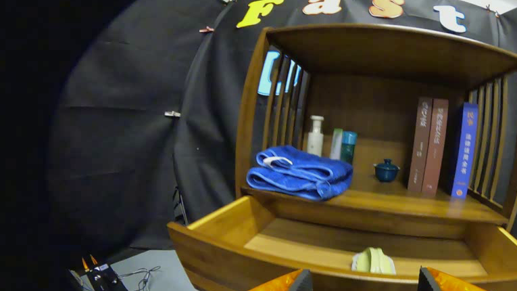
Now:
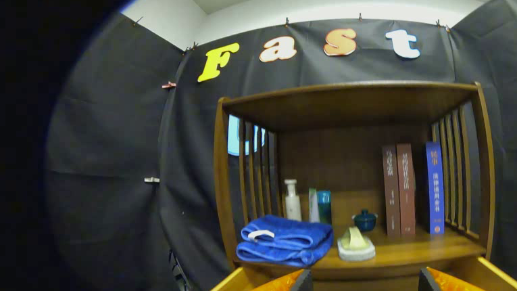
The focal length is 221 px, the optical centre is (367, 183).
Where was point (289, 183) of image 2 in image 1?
[316, 119]
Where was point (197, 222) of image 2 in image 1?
[210, 162]
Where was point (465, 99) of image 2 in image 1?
[512, 68]
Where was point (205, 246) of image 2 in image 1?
[214, 185]
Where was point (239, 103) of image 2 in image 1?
[284, 32]
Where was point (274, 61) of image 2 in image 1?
[317, 14]
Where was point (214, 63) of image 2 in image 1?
[256, 12]
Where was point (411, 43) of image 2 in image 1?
[458, 19]
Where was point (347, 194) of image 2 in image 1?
[373, 142]
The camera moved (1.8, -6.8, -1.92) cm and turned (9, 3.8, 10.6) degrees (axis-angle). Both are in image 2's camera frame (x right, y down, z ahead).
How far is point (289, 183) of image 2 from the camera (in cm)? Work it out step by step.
In image 1: (316, 119)
Lens distortion: too large to triangulate
Estimated depth ≈ 58.4 cm
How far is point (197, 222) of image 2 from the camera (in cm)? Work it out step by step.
In image 1: (210, 162)
Lens distortion: too large to triangulate
Estimated depth ≈ 97.3 cm
